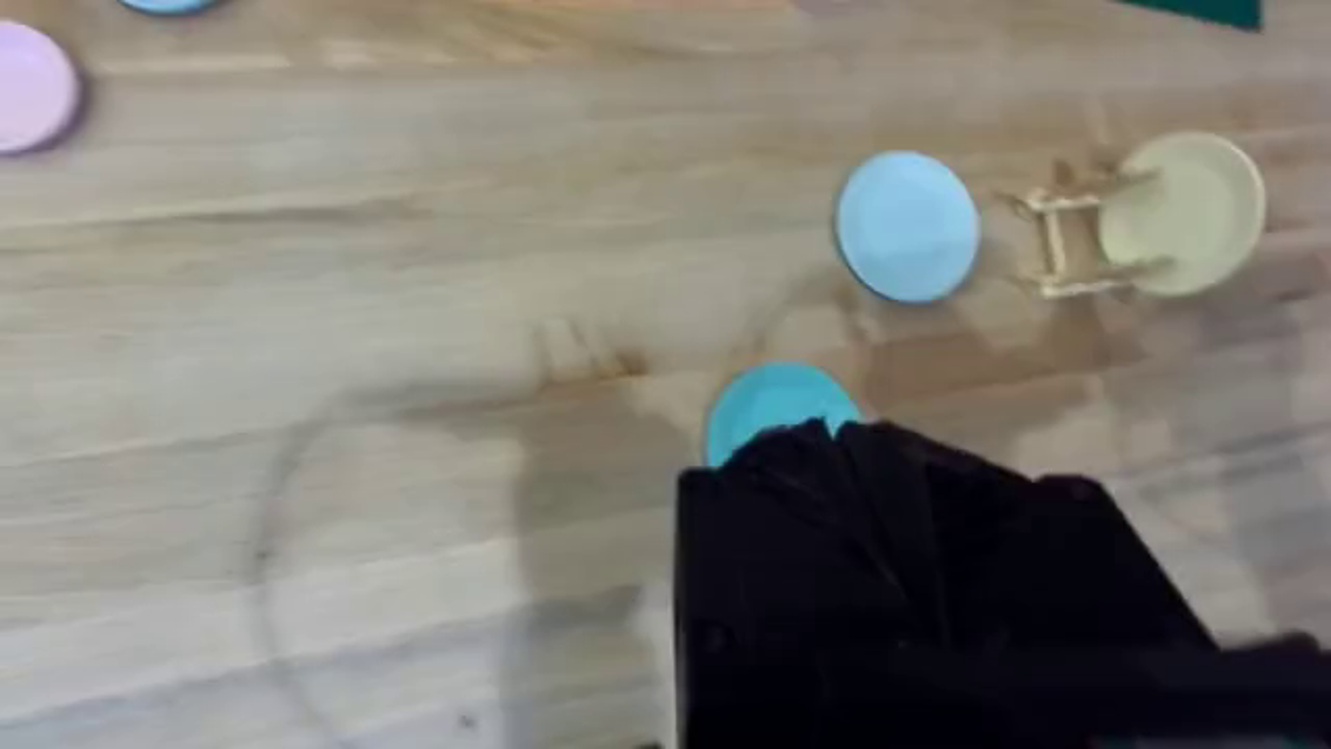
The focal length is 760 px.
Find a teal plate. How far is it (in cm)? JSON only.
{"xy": [774, 408], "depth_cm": 53.0}
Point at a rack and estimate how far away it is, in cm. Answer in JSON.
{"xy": [1065, 229], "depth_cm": 60.1}
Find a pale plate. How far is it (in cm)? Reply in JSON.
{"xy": [907, 225], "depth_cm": 56.6}
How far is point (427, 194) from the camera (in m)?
0.497
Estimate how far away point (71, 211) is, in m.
0.450
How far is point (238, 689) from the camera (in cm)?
44.3
